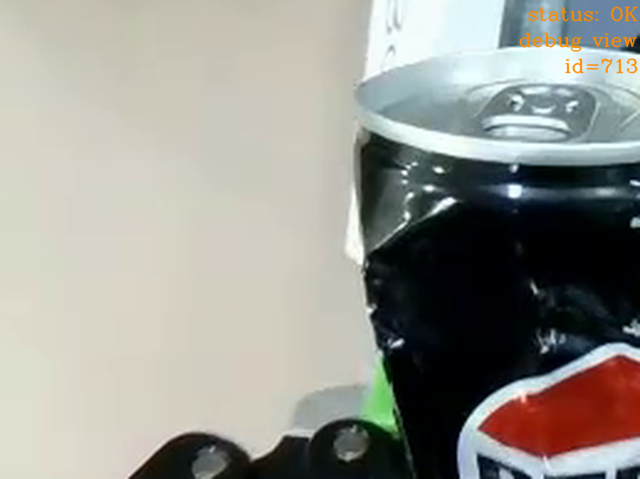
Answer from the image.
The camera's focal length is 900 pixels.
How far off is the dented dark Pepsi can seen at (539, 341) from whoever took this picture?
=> about 0.105 metres
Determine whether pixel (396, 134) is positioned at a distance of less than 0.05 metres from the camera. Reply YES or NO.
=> NO
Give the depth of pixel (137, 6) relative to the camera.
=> about 0.456 metres
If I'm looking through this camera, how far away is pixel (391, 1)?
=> about 0.356 metres
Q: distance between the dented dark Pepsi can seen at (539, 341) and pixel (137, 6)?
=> about 0.395 metres
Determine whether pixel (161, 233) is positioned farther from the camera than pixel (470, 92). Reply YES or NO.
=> YES
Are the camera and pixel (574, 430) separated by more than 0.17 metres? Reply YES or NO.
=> NO
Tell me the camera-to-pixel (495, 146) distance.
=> about 0.100 metres
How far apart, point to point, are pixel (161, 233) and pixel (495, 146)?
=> about 0.364 metres
